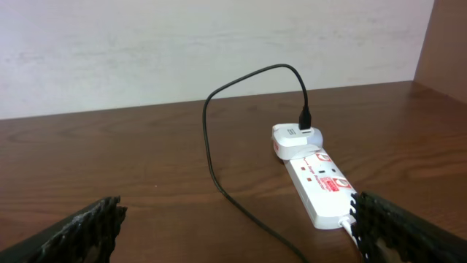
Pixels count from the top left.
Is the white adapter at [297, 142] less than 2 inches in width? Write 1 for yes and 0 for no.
0
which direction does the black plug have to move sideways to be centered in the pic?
left
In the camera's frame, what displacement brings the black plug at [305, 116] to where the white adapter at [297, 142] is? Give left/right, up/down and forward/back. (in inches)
0.6 inches left; 1.5 inches down; 0.3 inches back
